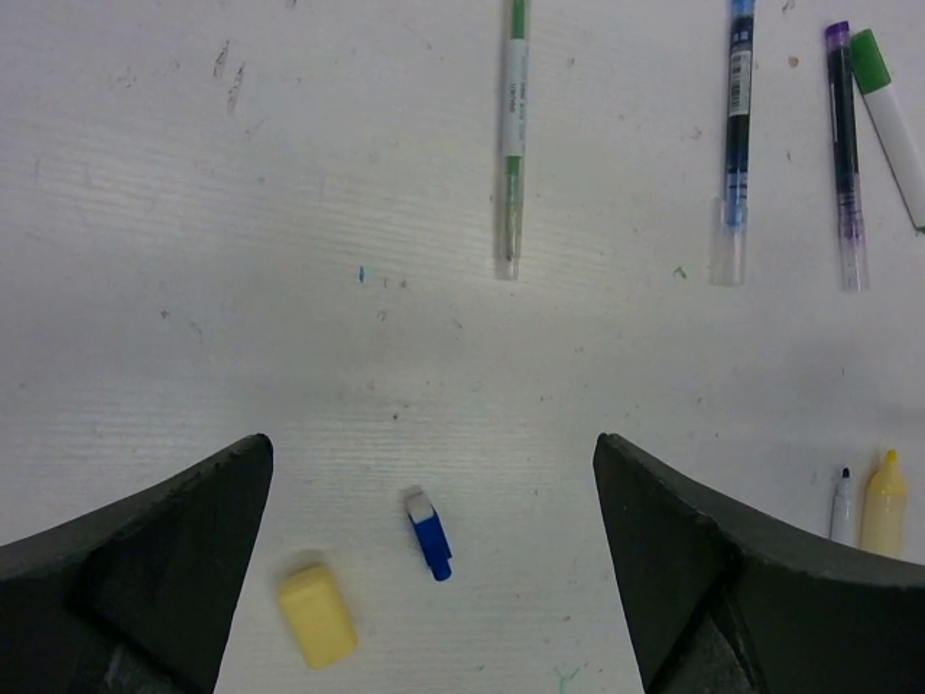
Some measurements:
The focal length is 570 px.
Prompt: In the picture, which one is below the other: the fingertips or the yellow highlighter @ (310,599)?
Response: The yellow highlighter @ (310,599).

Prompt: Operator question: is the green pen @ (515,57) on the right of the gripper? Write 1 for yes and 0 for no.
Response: 1

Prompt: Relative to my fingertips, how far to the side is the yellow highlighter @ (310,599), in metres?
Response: 0.059 m left.

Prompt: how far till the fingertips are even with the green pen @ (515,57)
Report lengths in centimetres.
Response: 17.4 cm.

